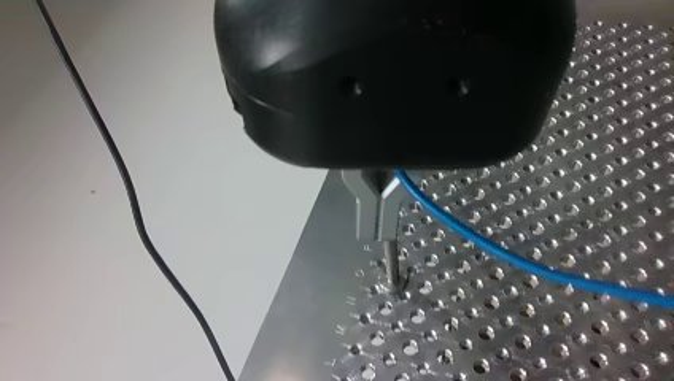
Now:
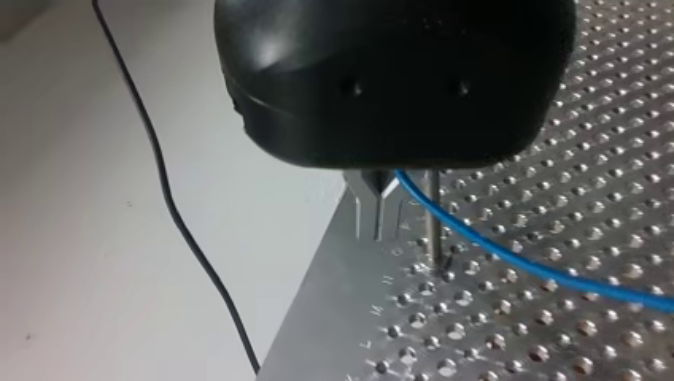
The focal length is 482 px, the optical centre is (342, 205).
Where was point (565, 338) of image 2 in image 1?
[505, 352]
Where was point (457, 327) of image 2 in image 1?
[411, 344]
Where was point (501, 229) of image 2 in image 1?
[452, 249]
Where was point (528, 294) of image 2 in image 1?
[474, 312]
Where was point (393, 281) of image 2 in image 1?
[355, 302]
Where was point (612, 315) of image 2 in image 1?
[545, 329]
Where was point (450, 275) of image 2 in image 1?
[407, 294]
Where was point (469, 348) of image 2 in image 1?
[422, 362]
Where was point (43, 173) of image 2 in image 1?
out of view
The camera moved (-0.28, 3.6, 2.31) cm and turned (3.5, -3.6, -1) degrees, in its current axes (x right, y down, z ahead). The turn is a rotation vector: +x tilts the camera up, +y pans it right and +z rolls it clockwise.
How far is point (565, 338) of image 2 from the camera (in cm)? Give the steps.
Same point in image 1: (505, 352)
Lens distortion: small
Corrected for the turn = (505, 352) rotated by (-3.5, 3.6, 1) degrees = (540, 392)
Parallax in y = 392 - 338 = 54 px
Pixels from centre = 392 - 205 = 187 px
Depth = (focal length * move down - pixels from centre * move ahead) / parallax = (482 * 3.6 - 187 * 2.31) / 54 = (1735.2 - 431.97) / 54 = 1303.23 / 54 = 24.1 cm
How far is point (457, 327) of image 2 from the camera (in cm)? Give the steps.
Same point in image 1: (411, 344)
Lens distortion: small
Corrected for the turn = (411, 344) rotated by (-3.5, 3.6, 1) degrees = (441, 380)
Parallax in y = 380 - 327 = 53 px
Pixels from centre = 380 - 205 = 175 px
Depth = (focal length * move down - pixels from centre * move ahead) / parallax = (482 * 3.6 - 175 * 2.31) / 53 = (1735.2 - 404.25) / 53 = 1330.95 / 53 = 25.1 cm
